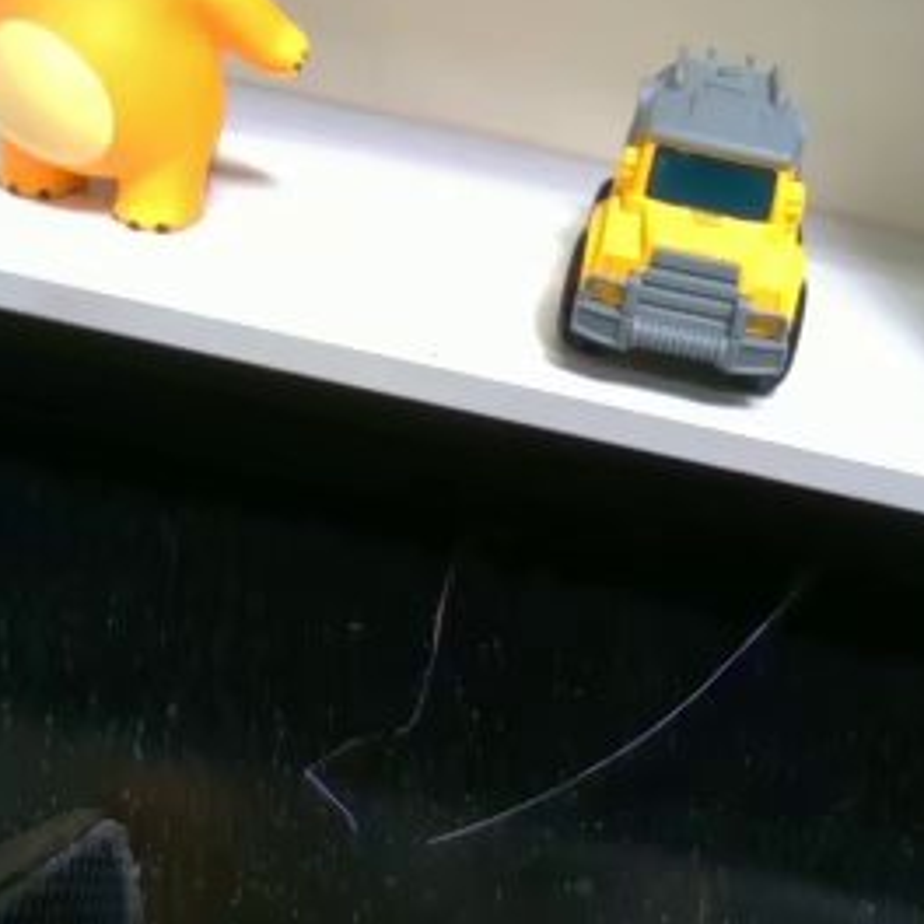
Query: Which thirds line would the truck have to cross the centre of the frame to reach: left or right?
Result: left
Query: Suppose you stand behind the camera facing the same way. Which shoulder, right or left, is the truck farther from?
Result: left
